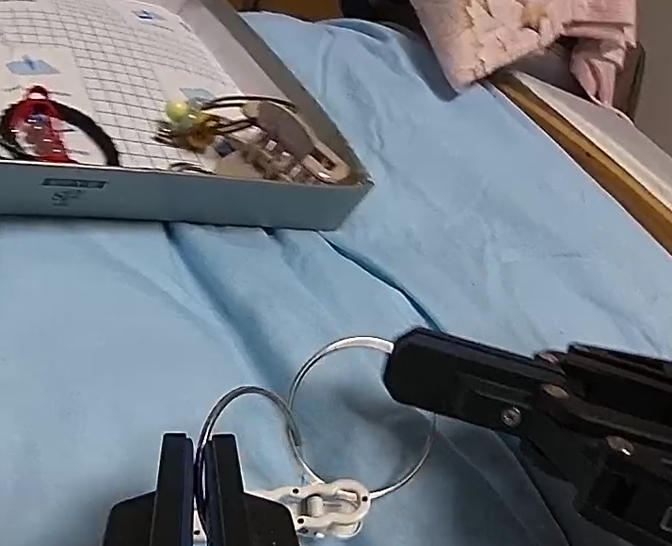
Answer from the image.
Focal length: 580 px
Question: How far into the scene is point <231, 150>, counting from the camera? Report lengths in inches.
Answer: Its depth is about 11.2 inches.

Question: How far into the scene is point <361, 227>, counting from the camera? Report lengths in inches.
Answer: Its depth is about 12.1 inches.

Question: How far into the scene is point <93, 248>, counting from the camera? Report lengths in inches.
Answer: Its depth is about 7.7 inches.

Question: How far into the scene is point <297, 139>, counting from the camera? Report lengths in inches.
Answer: Its depth is about 10.6 inches.

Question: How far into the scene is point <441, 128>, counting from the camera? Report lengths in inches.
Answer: Its depth is about 15.3 inches.

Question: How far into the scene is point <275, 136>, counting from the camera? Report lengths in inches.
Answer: Its depth is about 10.4 inches.

